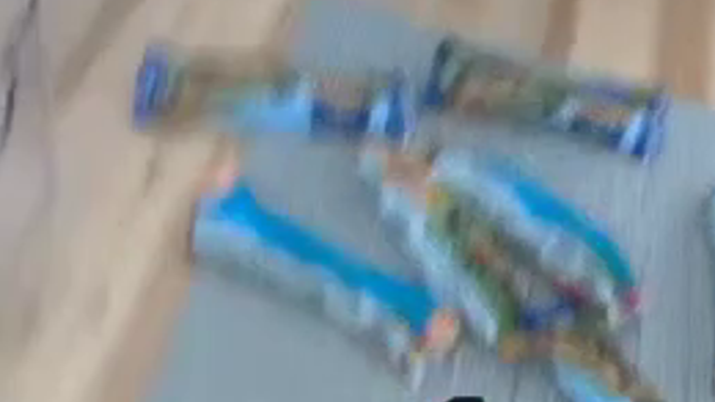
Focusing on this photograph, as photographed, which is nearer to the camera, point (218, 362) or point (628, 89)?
point (218, 362)

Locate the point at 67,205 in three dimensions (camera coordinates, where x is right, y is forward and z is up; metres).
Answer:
(-0.130, 0.449, -0.003)

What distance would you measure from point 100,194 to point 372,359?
15.2cm

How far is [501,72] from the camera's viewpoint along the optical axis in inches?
20.60

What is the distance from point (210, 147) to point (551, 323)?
19.4 centimetres

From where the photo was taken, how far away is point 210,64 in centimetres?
50.8

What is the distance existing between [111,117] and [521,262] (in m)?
0.22

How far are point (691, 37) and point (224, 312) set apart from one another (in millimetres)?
352

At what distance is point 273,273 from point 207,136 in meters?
0.09

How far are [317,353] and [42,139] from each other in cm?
17.3

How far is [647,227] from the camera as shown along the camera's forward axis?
46.4 cm

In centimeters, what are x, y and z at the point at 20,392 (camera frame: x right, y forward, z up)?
(-13.4, 39.3, -7.9)

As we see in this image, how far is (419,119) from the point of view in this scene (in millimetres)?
497

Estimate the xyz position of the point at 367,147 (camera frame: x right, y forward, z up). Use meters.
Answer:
(0.007, 0.482, 0.028)

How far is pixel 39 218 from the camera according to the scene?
44.4cm

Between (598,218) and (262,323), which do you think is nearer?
(262,323)

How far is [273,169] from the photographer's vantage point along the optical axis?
0.47 meters

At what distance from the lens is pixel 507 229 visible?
431 mm

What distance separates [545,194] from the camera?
0.45 m

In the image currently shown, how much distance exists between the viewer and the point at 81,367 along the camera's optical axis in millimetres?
401
